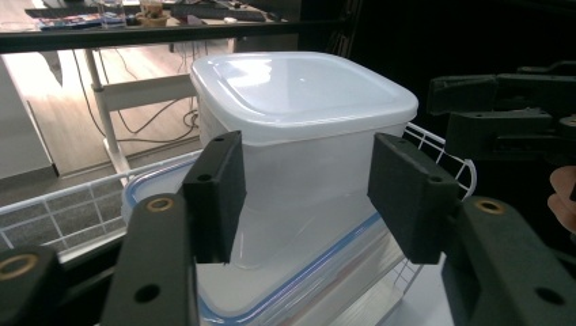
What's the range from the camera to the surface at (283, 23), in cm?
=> Looks like 119.7cm.
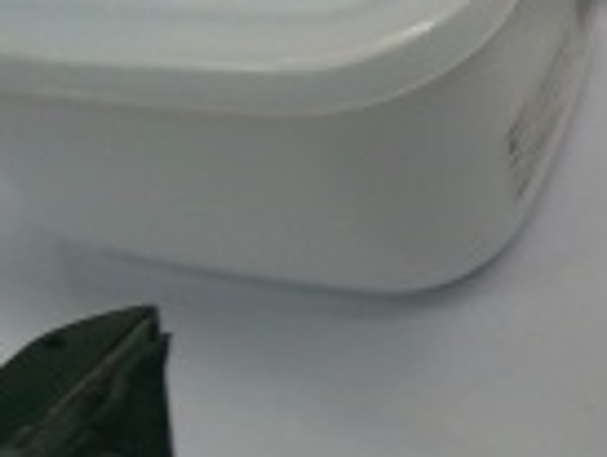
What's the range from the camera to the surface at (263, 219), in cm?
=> Looks like 18.5cm.
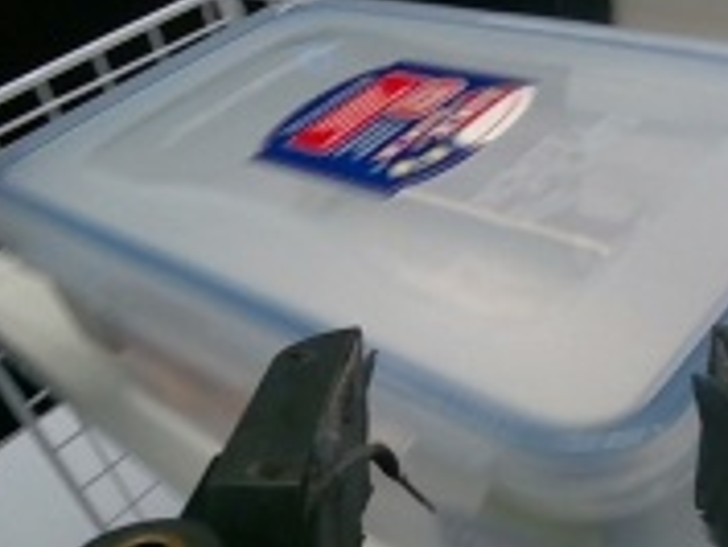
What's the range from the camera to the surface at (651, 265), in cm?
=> Looks like 13.0cm.
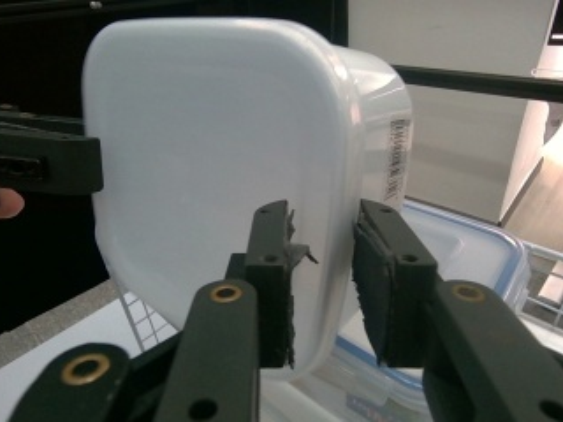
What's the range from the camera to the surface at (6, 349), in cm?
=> Looks like 126.3cm.
